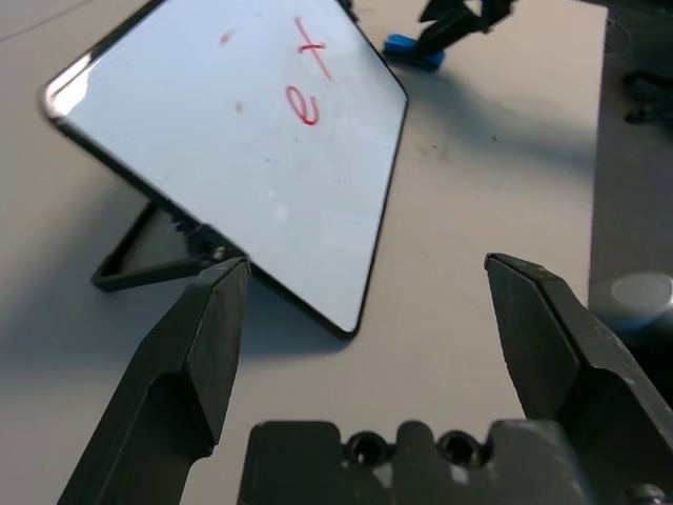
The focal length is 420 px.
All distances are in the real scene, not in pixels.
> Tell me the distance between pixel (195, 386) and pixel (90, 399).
About 0.187m
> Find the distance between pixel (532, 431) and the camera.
About 0.062m
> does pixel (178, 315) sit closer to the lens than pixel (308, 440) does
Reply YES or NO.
NO
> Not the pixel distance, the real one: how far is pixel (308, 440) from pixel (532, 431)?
About 0.034m
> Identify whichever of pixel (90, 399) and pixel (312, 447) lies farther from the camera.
Pixel (90, 399)
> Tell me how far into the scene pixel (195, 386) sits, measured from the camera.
About 0.080m
